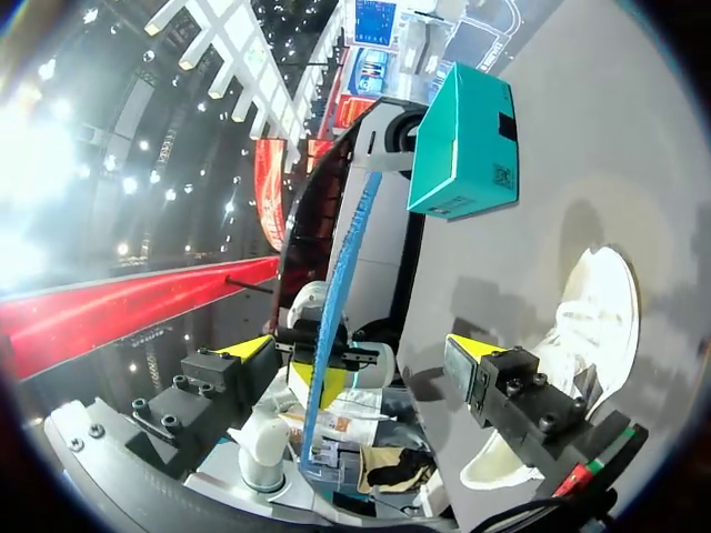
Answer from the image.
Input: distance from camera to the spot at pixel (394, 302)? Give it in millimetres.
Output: About 2671 mm from the camera.
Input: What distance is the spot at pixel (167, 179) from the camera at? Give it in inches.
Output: The spot at pixel (167, 179) sits about 140.9 in away.
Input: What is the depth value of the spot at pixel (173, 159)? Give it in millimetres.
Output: About 3589 mm from the camera.
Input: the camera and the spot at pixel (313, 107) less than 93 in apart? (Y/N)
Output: N.
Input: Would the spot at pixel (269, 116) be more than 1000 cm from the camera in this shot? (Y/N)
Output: N.
